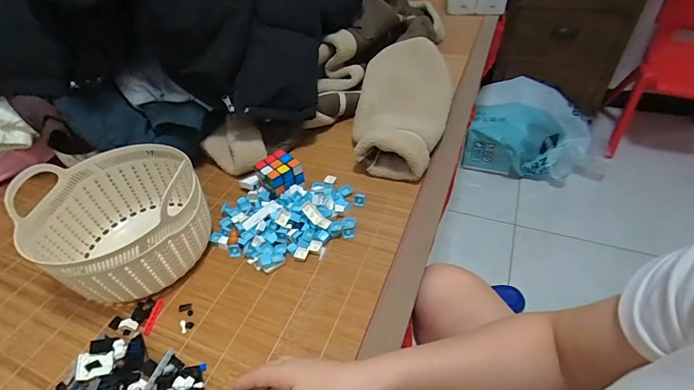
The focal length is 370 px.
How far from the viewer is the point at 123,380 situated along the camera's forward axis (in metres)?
0.425

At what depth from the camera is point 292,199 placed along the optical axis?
61.6 centimetres

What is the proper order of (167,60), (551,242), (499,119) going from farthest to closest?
(499,119) > (551,242) > (167,60)

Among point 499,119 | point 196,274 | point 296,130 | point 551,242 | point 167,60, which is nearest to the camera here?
point 196,274

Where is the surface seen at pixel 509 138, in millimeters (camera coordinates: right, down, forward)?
(531, -184, 1206)

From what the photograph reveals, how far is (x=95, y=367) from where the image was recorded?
447 millimetres

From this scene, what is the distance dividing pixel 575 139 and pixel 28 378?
63.35 inches

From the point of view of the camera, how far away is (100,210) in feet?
1.997

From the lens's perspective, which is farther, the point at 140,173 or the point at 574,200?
the point at 574,200

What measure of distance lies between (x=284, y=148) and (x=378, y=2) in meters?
0.496

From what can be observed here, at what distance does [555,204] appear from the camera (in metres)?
1.230

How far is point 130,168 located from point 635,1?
156.1 cm

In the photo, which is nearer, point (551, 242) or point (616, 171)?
point (551, 242)

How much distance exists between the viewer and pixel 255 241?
1.866 ft

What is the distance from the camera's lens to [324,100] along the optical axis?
0.807m

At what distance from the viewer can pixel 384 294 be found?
0.499 metres

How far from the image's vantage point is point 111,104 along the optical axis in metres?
0.643

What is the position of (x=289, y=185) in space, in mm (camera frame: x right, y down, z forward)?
(-97, -16, 627)

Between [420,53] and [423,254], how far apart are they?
512 millimetres

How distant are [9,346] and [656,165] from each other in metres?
1.806

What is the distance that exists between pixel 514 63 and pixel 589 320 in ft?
4.074

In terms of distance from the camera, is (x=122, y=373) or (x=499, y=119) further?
(x=499, y=119)

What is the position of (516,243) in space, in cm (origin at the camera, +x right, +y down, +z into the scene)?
(52.0, 14.8, 112.6)
